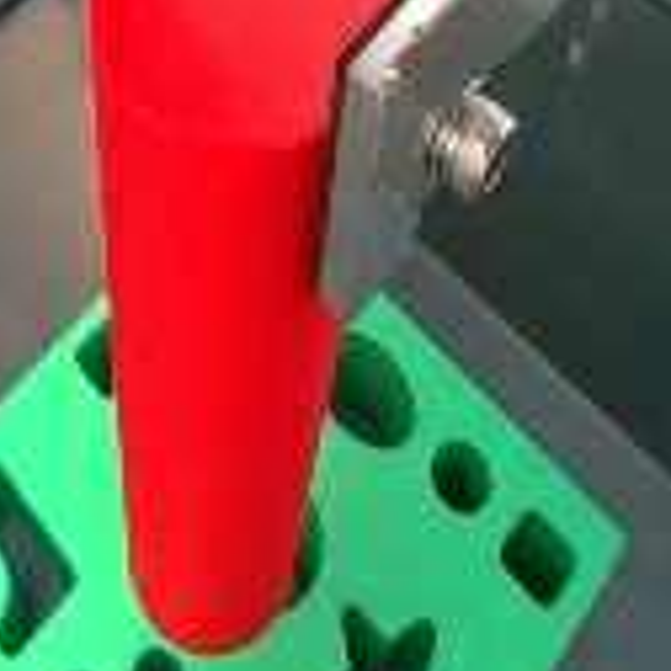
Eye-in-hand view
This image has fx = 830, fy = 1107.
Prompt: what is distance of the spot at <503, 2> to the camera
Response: 0.109 m

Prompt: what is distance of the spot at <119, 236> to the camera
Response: 0.141 m

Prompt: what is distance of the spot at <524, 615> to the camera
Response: 0.361 m

